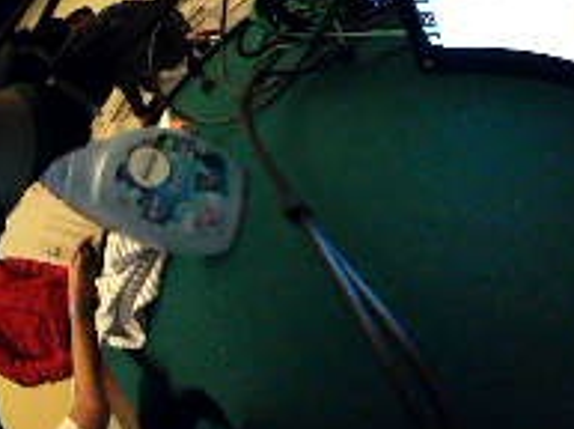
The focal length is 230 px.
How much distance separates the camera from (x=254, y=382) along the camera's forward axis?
137mm

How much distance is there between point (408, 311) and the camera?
0.314ft

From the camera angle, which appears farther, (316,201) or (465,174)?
(316,201)

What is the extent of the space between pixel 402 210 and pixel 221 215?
0.460 feet

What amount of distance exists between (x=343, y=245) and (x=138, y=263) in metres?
0.279

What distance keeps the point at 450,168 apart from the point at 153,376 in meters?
0.369

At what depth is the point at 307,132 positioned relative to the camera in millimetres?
192

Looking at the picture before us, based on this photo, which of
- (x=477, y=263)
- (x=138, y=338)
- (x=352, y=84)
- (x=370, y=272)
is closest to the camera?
(x=477, y=263)

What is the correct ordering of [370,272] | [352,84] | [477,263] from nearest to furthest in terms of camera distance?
[477,263], [370,272], [352,84]

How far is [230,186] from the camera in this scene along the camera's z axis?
7.88 inches

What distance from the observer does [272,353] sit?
5.42 inches

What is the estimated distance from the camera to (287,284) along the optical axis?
0.151 meters

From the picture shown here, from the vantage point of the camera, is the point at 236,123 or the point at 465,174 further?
the point at 236,123

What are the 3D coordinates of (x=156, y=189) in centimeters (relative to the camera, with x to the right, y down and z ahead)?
(-9.7, -2.2, 15.5)

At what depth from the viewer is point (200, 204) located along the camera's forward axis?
179 mm

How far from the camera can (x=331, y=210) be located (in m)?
0.148

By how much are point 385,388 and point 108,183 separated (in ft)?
0.704

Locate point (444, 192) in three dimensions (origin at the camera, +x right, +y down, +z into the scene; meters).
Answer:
(0.083, -0.015, 0.105)

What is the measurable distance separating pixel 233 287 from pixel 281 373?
83mm

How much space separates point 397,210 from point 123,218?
181mm

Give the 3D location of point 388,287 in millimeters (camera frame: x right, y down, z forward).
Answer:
(53, 37, 107)

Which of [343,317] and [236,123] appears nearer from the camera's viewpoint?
[343,317]

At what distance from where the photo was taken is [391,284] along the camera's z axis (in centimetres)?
10.7
